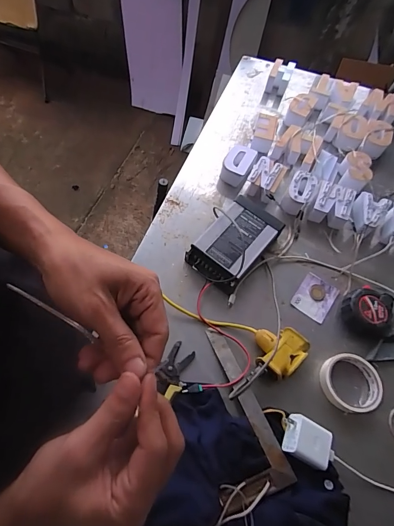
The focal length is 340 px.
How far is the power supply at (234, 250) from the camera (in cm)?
66.9
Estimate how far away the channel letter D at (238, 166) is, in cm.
77.1
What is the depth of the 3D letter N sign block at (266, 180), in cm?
74.8
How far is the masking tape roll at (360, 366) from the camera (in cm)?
56.2
